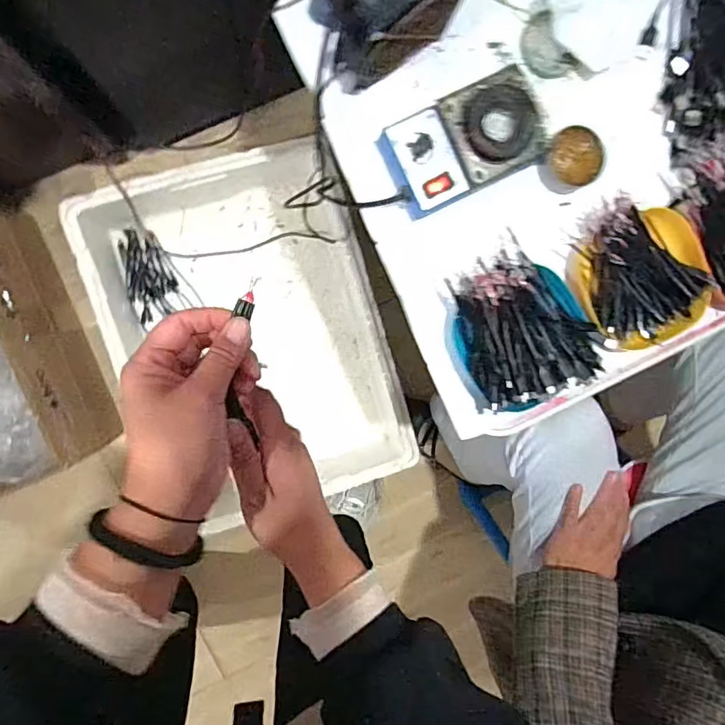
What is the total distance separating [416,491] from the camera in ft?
3.648

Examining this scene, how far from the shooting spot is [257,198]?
101.7 centimetres

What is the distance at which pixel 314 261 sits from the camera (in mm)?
1040

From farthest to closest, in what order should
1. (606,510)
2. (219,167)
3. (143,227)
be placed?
(143,227) → (219,167) → (606,510)

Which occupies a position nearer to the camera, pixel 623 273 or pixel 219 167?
pixel 623 273

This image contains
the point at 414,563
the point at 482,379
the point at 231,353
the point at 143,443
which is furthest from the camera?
the point at 414,563

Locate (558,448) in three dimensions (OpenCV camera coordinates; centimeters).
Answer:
(23.4, 10.3, 65.7)

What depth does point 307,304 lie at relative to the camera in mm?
1049

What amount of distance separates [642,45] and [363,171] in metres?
0.330

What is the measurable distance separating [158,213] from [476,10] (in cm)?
64.9

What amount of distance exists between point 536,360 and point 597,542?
0.272 meters

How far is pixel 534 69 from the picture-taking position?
0.586 m

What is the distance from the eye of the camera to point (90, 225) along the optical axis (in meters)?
0.986

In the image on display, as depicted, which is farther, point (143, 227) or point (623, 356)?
point (143, 227)

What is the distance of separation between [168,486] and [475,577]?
2.991 feet

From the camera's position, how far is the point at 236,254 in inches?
40.52

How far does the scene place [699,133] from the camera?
581mm

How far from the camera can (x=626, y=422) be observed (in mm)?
1025

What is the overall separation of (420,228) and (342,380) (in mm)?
525

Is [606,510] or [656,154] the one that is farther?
[606,510]

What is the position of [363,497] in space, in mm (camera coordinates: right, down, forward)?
(2, 263, 1069)

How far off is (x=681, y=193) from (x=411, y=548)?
31.60 inches

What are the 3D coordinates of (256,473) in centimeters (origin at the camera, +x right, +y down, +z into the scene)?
(-7.2, 7.5, 37.4)
